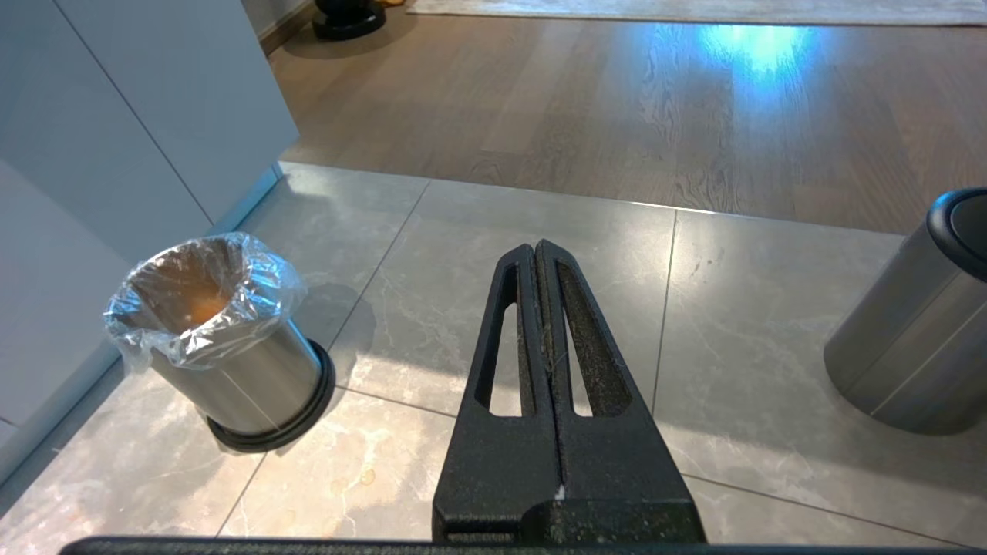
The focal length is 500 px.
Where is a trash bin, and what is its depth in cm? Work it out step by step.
Position in the image: (203, 303)
Edge pixels: (143, 262), (324, 408)
Size in the image = √((324 − 143)² + (408 − 262)²) = 233 px
Physical size ≈ 35.2 cm
Depth = focal length × physical size ÷ size in the image = 500 × 35.2 ÷ 233 = 75.5 cm
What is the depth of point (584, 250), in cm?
100.5
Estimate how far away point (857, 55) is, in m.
1.420
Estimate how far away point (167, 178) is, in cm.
92.3
